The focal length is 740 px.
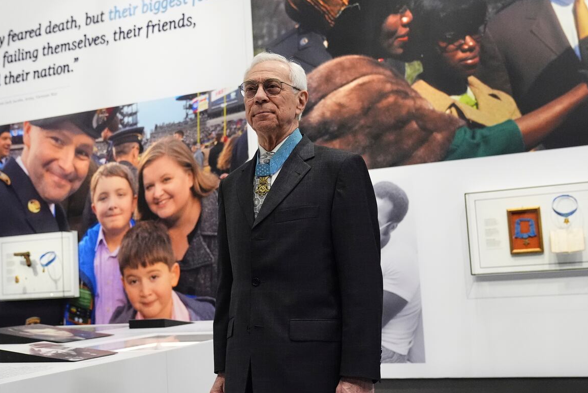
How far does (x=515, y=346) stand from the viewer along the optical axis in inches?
224

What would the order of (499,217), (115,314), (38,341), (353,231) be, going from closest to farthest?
(353,231)
(38,341)
(499,217)
(115,314)

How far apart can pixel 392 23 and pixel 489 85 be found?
98 cm

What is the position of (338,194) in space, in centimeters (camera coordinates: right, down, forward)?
(12, 0, 206)

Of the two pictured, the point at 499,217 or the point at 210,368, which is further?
the point at 499,217

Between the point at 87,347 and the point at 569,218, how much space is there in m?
3.86

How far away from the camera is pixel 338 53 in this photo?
636 centimetres

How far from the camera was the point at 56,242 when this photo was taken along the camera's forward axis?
7322 millimetres

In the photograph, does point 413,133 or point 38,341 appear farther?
point 413,133

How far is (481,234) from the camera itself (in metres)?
5.80

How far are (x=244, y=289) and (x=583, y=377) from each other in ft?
13.9

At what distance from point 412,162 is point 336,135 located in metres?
0.70

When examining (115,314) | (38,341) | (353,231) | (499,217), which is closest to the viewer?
(353,231)

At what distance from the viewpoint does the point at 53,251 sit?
7.33 m

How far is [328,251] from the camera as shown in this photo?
80.8 inches

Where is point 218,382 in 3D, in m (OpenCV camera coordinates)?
(-0.23, 0.56, 2.24)

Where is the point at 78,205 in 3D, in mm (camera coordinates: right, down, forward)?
(-2146, 94, 7322)

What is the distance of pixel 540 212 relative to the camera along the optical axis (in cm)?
565

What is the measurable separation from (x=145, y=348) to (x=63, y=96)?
4.96m

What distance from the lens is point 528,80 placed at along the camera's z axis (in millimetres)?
5821

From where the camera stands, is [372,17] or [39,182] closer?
[372,17]

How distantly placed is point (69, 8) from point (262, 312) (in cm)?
641

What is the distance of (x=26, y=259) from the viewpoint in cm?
746
